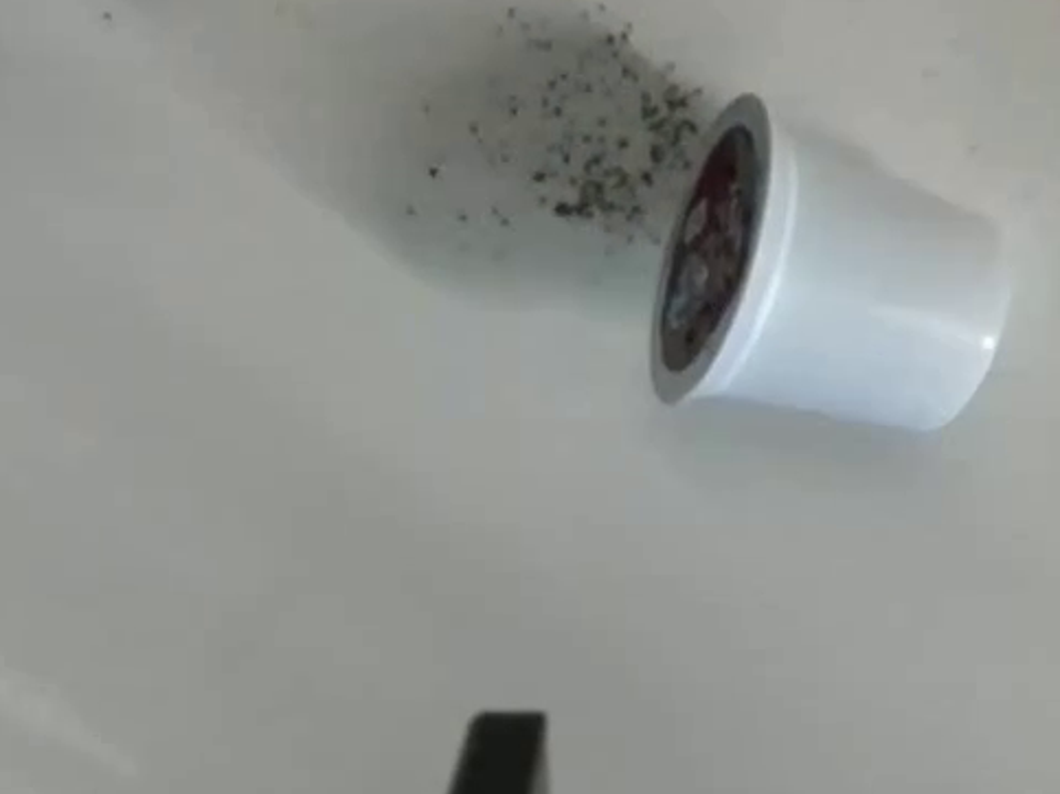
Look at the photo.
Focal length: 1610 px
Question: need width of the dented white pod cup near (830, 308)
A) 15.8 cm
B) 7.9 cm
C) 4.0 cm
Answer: C)

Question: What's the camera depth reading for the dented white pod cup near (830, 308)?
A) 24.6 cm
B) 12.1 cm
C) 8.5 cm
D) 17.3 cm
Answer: A)

